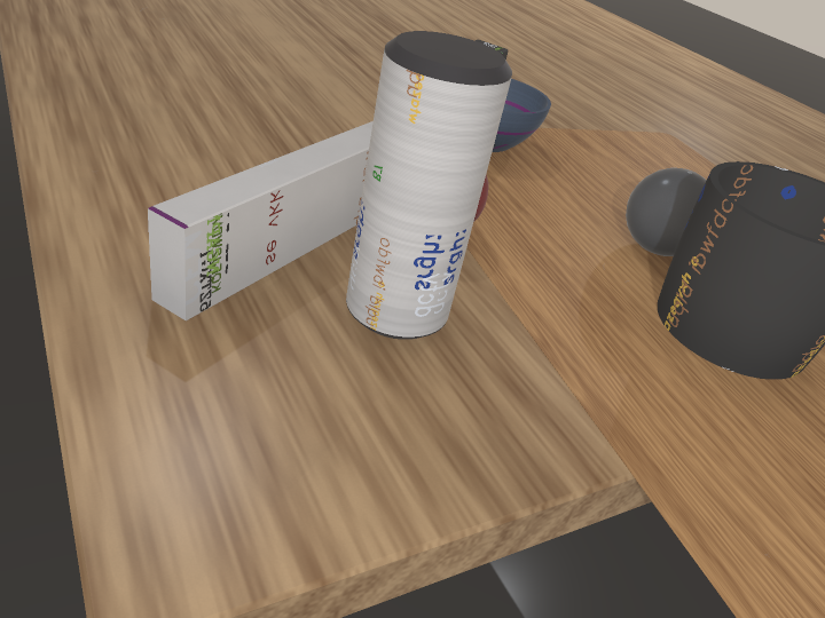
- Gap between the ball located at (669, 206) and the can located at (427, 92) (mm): 152
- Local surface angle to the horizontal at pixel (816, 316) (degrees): 88
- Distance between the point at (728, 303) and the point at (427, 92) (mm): 193
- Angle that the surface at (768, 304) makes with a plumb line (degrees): 2
